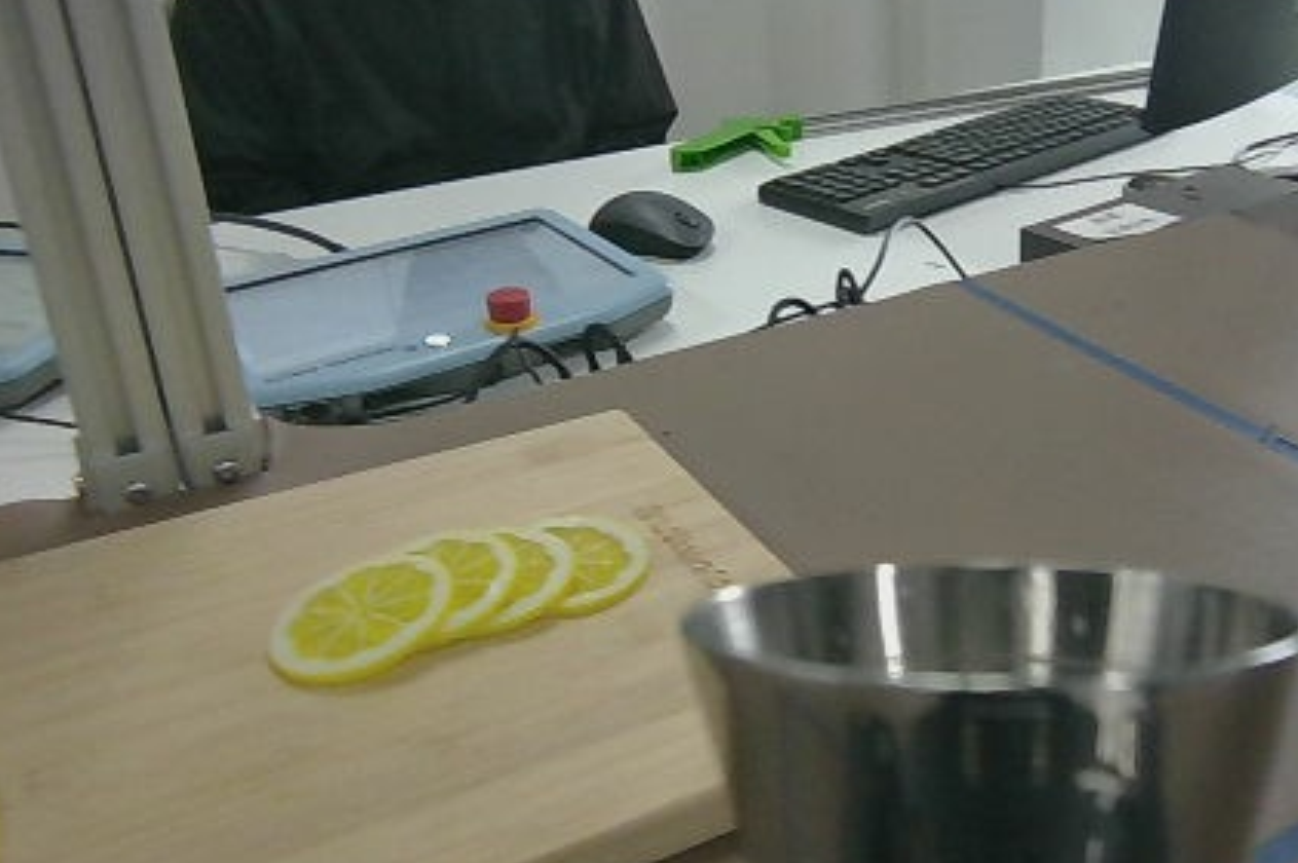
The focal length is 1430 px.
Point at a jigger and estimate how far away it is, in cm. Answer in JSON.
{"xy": [1000, 768], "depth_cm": 10.0}
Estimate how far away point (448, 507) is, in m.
0.537
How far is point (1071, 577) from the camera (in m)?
0.170
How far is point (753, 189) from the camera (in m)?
1.290
